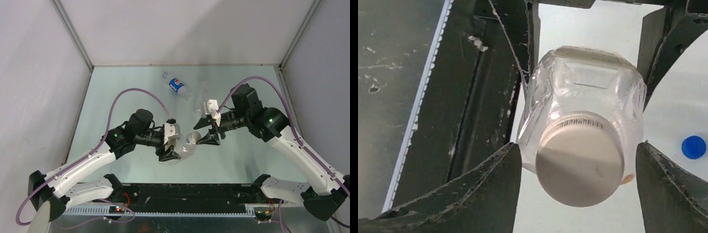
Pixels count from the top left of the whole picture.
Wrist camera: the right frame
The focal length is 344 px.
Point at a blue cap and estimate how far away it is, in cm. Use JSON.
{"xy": [693, 146], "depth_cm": 44.9}
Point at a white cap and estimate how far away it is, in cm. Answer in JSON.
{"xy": [580, 168], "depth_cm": 14.9}
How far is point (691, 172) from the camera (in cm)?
44.8
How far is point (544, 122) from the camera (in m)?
0.18
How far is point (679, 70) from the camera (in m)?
0.49
